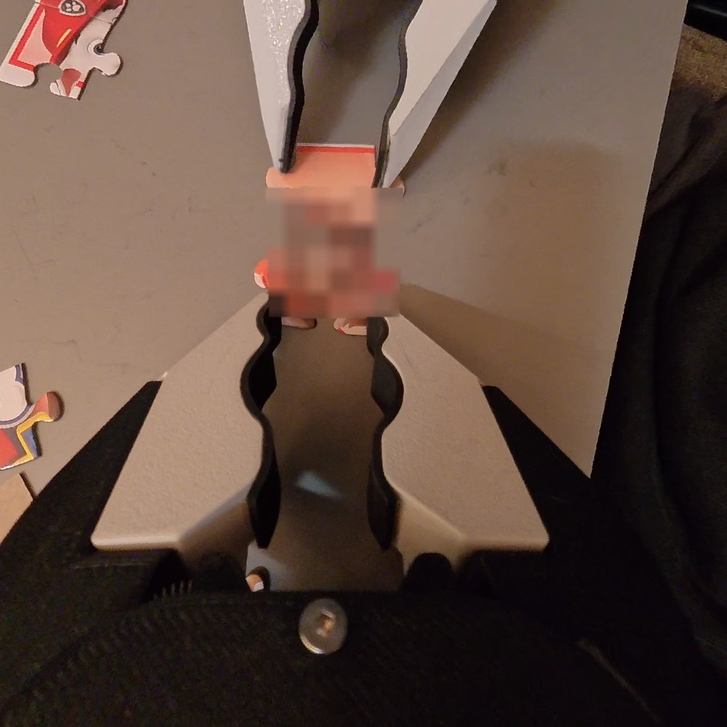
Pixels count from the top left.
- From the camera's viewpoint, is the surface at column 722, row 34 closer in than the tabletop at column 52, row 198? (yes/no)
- no
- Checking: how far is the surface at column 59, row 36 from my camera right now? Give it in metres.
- 0.154 m
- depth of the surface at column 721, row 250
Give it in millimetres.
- 190 mm
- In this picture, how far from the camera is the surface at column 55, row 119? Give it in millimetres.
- 148 mm
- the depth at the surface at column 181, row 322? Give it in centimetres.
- 14.3 cm
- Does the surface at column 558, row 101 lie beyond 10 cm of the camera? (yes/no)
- yes
